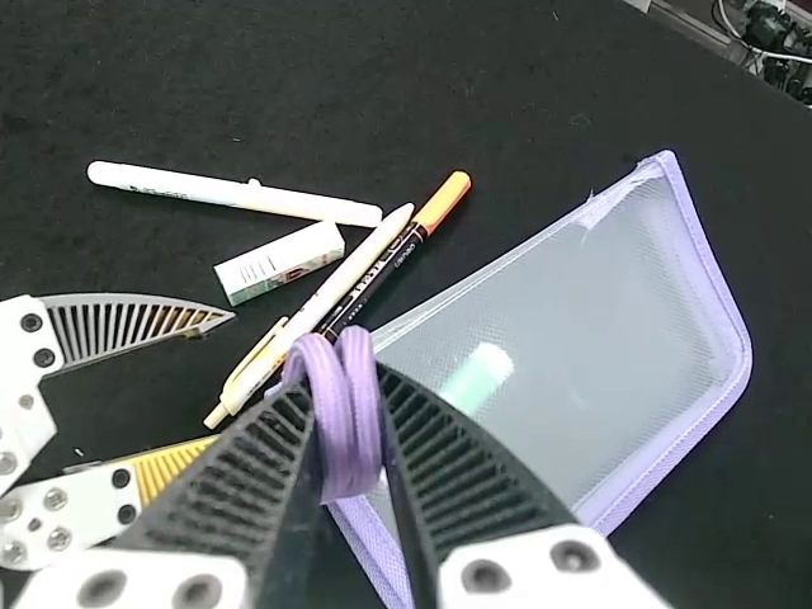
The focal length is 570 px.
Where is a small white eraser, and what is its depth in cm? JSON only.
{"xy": [278, 263], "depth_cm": 26.9}
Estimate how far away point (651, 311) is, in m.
0.292
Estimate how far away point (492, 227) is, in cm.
30.0
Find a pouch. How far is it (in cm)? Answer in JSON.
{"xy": [596, 329], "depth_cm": 28.6}
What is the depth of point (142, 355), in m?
0.264
